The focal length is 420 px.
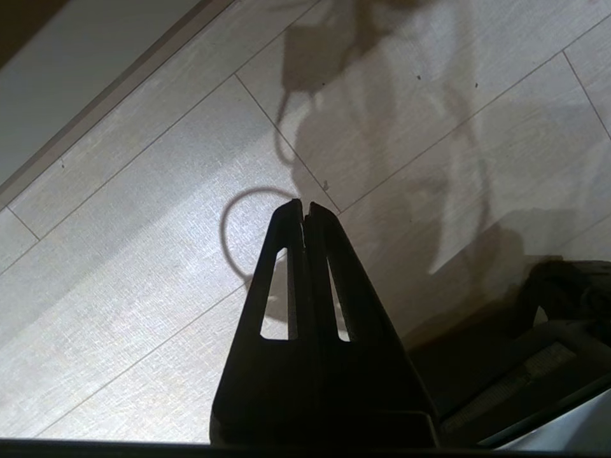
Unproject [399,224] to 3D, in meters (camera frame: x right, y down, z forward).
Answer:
(0.109, -0.005, 0.502)

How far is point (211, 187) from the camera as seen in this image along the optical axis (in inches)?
18.62

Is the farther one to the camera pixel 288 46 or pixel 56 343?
pixel 56 343

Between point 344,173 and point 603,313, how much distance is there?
27.0cm

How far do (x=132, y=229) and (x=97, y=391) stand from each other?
23.9cm

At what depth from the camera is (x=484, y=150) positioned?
485 mm

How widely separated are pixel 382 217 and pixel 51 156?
37.6 centimetres

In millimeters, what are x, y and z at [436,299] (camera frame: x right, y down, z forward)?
(162, 88, 532)

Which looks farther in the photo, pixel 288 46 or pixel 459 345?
pixel 459 345

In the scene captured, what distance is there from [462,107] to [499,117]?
0.04m

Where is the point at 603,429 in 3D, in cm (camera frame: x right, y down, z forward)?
(19.5, 13.2, 28.8)

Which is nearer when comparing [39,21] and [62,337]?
[39,21]

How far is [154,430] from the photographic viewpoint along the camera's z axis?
21.87 inches

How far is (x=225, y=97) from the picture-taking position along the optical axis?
0.45 meters

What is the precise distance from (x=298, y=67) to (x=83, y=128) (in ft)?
0.78

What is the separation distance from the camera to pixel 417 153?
481mm

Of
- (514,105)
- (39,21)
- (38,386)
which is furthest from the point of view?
(38,386)

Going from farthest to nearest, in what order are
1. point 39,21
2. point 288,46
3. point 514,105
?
1. point 514,105
2. point 288,46
3. point 39,21

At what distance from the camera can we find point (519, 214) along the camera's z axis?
50.9 centimetres

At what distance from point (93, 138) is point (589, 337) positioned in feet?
1.65

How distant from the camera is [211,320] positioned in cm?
51.7

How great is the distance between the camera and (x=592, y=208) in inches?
20.23

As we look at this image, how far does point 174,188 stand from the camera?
0.47m
